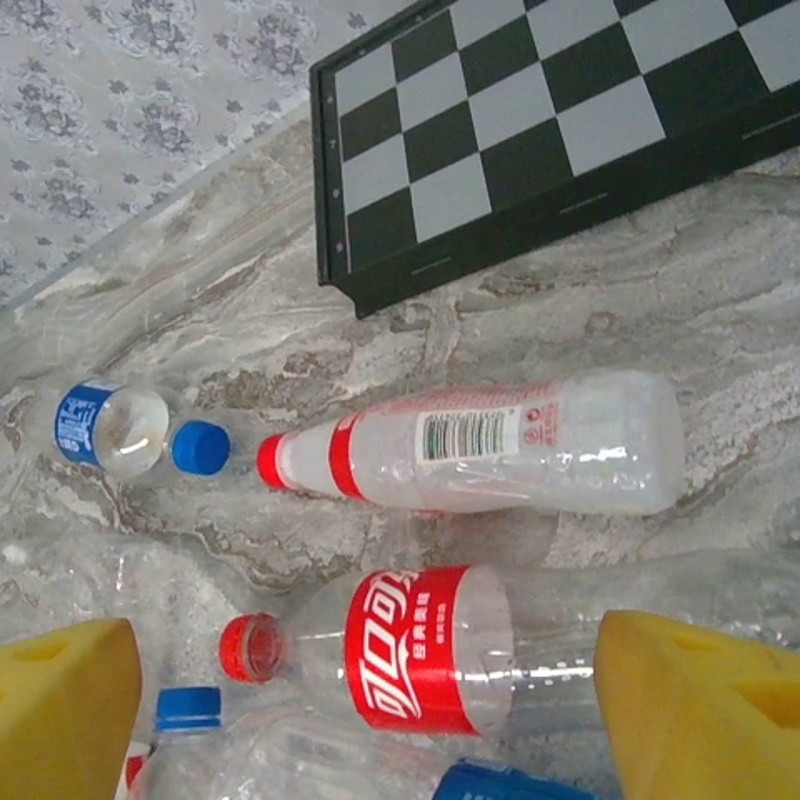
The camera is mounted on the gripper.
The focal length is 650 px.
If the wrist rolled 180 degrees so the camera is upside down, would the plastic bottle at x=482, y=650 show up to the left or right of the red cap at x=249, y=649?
left
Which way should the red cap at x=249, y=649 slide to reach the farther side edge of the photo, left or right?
right
